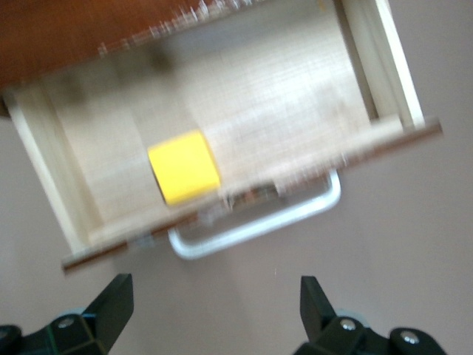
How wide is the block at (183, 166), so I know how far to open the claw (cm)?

5.1 cm

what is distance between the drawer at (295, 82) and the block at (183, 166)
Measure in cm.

14.3 cm

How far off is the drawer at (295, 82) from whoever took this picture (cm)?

28.8 cm

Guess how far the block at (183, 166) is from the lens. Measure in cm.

24.3 cm

